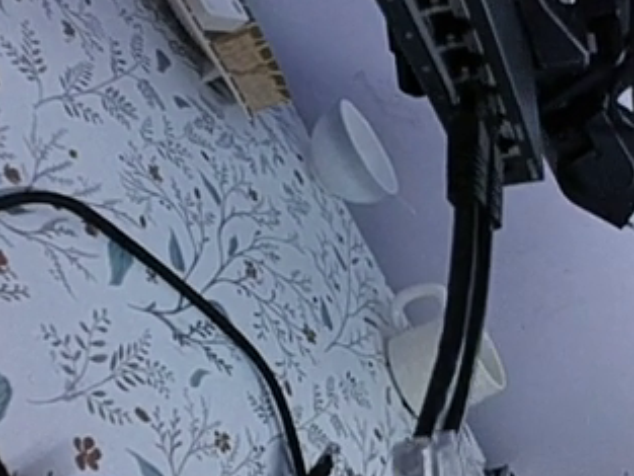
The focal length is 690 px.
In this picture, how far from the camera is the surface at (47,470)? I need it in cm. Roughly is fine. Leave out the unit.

26

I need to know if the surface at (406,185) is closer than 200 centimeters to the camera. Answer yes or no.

yes

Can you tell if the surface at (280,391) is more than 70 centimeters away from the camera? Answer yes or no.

no

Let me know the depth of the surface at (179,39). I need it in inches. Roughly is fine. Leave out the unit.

23

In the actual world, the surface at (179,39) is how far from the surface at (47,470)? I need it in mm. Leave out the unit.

425

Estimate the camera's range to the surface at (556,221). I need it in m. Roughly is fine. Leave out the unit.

0.79

